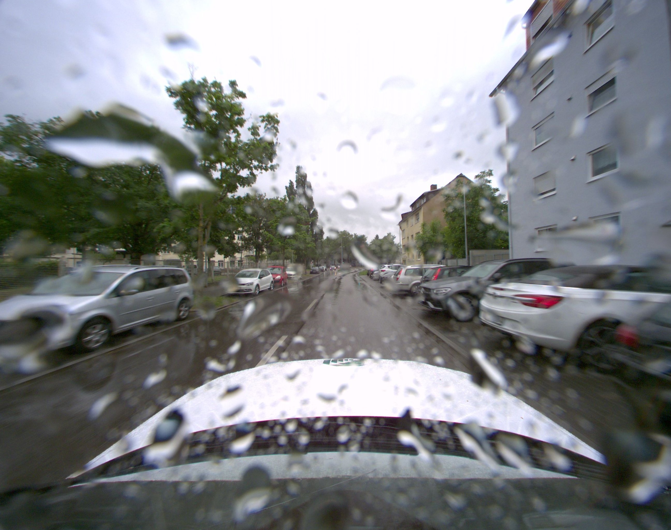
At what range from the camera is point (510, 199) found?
51.2ft

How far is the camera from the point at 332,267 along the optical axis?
247ft

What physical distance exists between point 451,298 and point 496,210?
19915 mm

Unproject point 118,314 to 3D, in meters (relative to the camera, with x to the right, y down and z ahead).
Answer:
(-4.77, 1.08, 5.40)

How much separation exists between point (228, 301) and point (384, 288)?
29.8ft

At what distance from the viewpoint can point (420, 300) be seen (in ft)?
25.2

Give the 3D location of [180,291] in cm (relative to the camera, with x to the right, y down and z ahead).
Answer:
(-475, 81, 745)

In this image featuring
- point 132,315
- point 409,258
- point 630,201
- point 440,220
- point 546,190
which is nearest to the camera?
point 132,315

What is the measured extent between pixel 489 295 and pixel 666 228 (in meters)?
8.85

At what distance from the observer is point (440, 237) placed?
95.5 ft

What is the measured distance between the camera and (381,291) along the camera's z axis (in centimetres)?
1390

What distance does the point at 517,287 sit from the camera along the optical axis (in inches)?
160

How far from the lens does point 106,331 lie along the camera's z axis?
5.12 metres

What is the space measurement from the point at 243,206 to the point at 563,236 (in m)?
17.0

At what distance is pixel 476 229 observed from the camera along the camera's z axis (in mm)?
20852

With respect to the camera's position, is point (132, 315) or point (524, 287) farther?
point (132, 315)

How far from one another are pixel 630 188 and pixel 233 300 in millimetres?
16044

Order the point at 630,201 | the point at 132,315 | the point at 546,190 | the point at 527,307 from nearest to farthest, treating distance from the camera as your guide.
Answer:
the point at 527,307 → the point at 132,315 → the point at 630,201 → the point at 546,190

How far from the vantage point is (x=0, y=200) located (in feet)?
38.5

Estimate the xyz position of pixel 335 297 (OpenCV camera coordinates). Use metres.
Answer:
(-0.23, 1.55, 11.59)

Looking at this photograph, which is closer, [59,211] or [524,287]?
[524,287]

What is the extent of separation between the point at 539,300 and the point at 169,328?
827cm

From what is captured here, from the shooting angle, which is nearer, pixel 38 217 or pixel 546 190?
pixel 546 190
